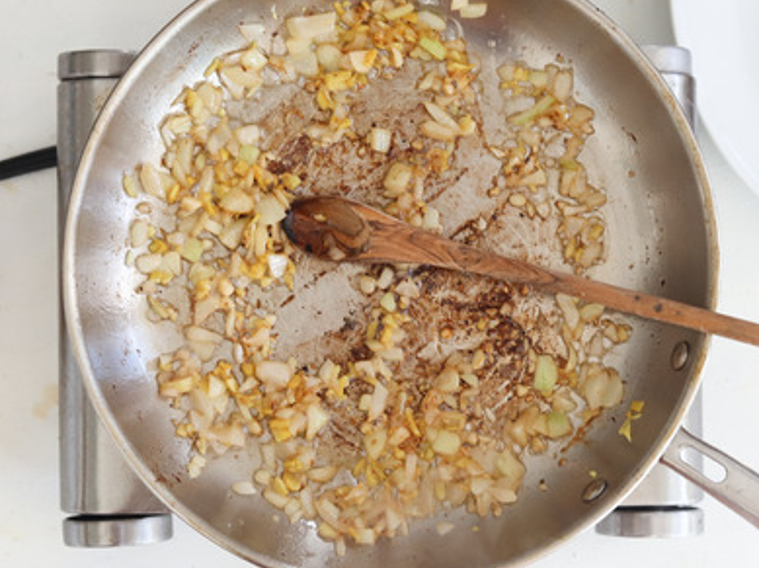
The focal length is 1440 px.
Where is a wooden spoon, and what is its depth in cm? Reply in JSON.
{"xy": [439, 250], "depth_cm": 59.6}
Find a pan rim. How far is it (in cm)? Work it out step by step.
Location: (90, 164)
Edge pixels: (166, 504), (582, 0)
Size in pixels = sqrt((582 - 166)^2 + (504 - 0)^2) = 654 px
Physical size ≈ 26.2 cm
Distance from the camera = focal length * physical size / size in pixels = 1440 * 26.2 / 654 = 57.7 cm
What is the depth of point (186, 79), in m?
0.63
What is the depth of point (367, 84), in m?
0.64
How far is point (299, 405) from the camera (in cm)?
62.8
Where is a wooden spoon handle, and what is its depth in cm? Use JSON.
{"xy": [687, 317], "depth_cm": 56.5}
